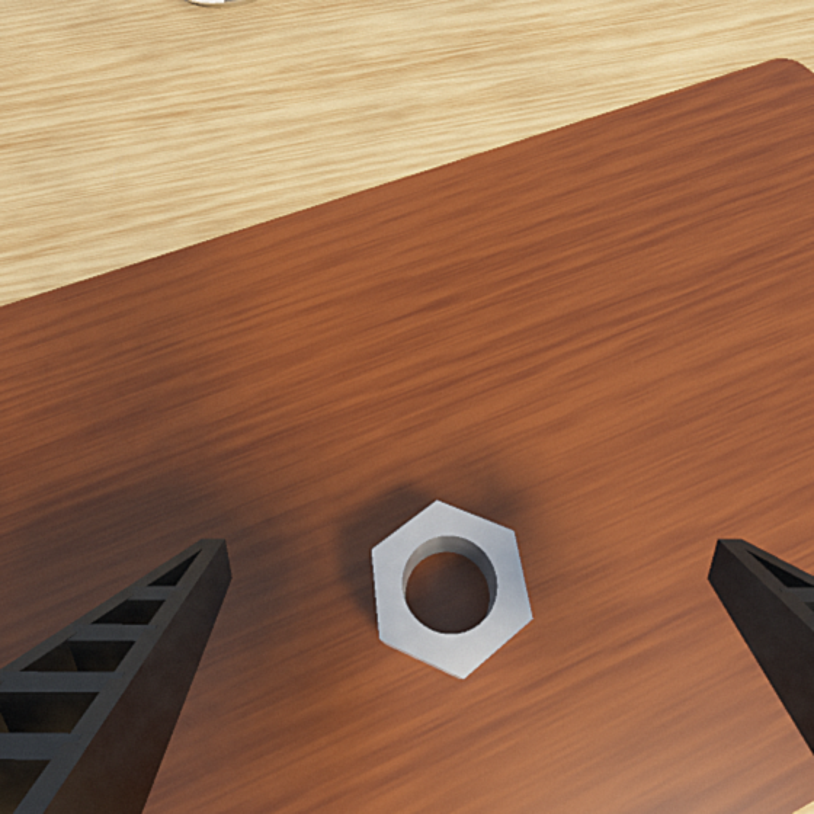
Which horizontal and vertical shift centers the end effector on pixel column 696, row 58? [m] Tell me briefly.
0.131 metres to the right and 0.126 metres up, roughly.
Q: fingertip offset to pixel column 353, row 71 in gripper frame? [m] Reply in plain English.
To get to pixel column 353, row 71: 0.044 metres to the left, 0.121 metres up and 0.236 metres forward.
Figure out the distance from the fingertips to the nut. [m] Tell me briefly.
It measures 0.039 metres.
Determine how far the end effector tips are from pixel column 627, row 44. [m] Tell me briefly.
The gap is 0.297 metres.
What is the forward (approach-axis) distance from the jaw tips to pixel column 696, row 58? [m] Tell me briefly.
0.234 metres forward.
